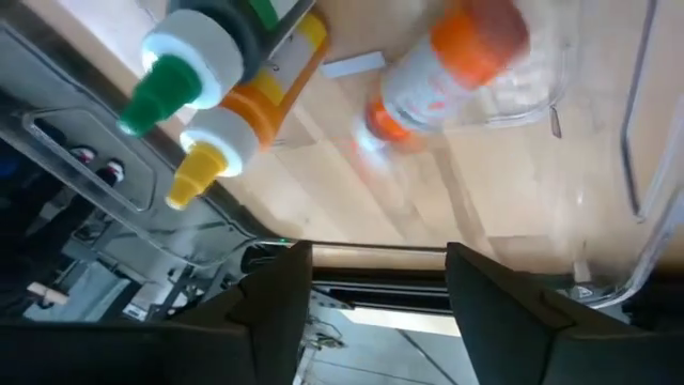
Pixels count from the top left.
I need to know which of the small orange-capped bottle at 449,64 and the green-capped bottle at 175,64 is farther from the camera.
The small orange-capped bottle.
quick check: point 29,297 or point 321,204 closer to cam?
Point 321,204.
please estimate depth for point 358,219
Around 330 millimeters.
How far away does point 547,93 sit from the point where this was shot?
Around 178 millimeters.
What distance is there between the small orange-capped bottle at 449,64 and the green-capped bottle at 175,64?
Around 103 millimeters.
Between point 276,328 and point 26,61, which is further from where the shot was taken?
Point 26,61.
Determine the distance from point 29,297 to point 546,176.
Around 3133 millimeters.
